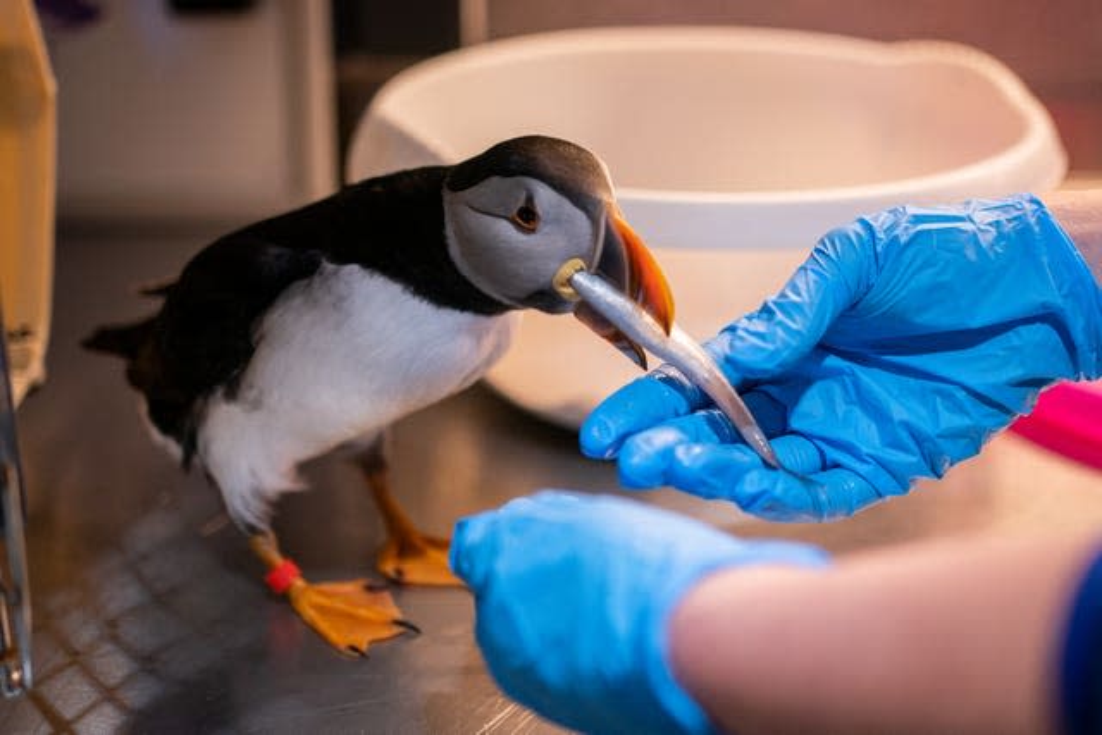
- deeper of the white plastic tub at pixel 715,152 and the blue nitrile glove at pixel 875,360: The white plastic tub.
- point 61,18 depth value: 120.0 centimeters.
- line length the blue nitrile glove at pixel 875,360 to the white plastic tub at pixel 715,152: 36.2 centimeters.
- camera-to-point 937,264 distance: 76.9 centimeters.
